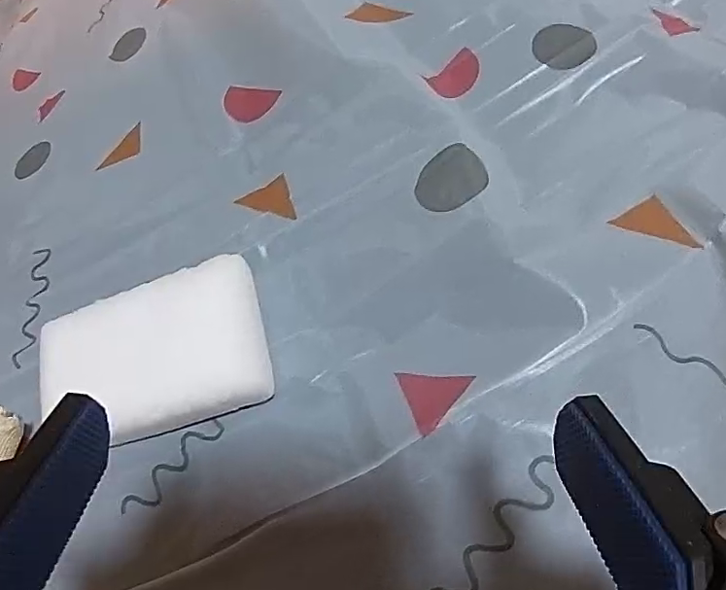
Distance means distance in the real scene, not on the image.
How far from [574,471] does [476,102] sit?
0.602 ft

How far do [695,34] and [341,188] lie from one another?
0.184 m

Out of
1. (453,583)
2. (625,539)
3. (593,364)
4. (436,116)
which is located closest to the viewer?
(625,539)

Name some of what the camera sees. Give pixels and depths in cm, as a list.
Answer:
- white sponge (155, 353): 20.8 cm

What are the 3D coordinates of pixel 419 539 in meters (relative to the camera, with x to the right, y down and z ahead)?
(0.018, 0.075, 0.172)

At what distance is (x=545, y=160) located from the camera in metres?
0.222

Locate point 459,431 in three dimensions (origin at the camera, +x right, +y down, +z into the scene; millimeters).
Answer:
(30, 43, 185)

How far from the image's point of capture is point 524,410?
0.599 feet

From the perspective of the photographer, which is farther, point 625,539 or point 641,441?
point 641,441

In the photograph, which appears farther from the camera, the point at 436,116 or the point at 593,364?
the point at 436,116

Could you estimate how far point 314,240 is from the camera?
236mm

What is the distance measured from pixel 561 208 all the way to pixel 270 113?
14.5cm

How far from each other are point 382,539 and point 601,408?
96 mm

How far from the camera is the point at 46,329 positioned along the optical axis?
0.745ft

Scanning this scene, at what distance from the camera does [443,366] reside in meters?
0.197

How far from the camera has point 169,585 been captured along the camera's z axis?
0.183 metres

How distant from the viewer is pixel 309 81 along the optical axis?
0.898 feet

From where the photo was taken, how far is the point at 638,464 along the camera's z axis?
8.8cm
